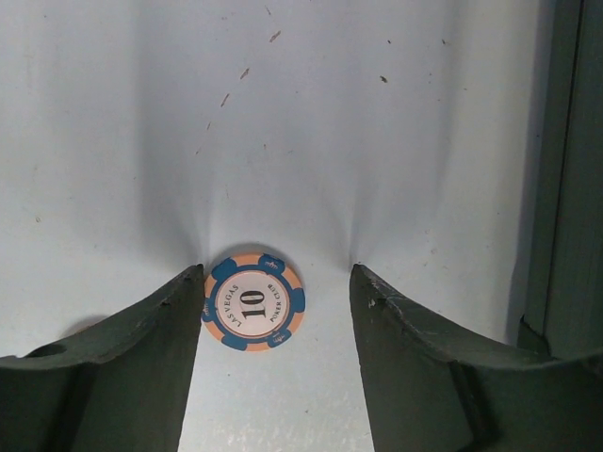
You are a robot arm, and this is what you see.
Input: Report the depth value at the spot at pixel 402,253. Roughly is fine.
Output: 0.16 meters.
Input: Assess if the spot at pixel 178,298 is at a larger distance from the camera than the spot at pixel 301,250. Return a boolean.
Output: False
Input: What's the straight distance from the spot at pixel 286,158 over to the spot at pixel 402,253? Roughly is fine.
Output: 0.06 meters.
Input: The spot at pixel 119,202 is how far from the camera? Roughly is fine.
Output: 0.14 meters.
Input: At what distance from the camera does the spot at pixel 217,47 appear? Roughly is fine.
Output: 0.13 meters.
